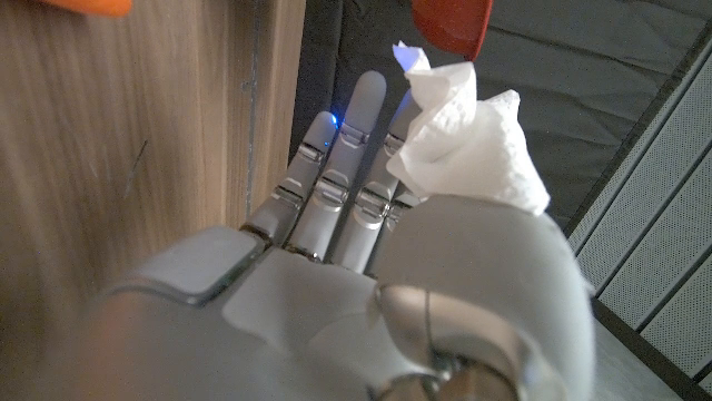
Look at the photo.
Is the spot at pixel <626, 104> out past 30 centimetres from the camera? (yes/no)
Yes.
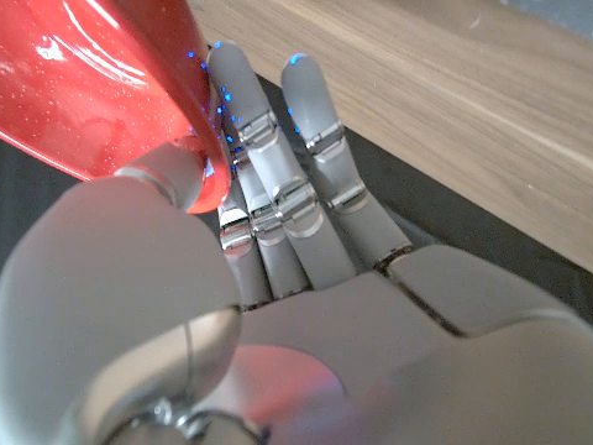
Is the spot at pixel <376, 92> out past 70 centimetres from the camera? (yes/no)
No.
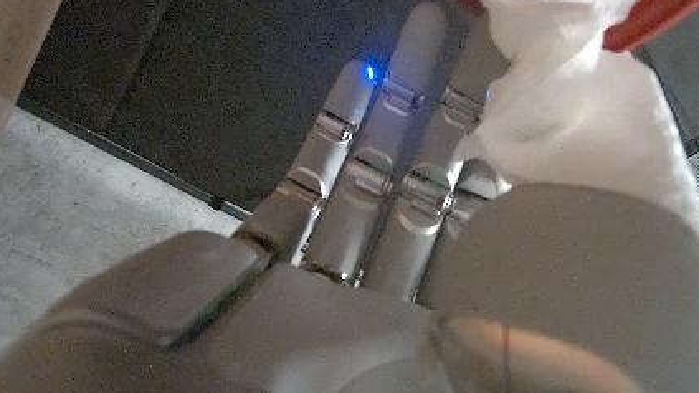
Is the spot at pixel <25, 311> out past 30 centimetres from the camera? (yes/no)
Yes.
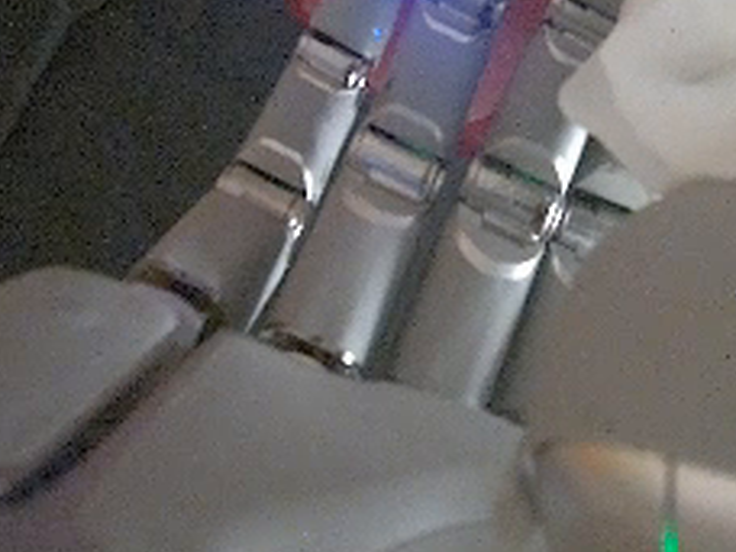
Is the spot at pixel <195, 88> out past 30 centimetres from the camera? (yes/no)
Yes.
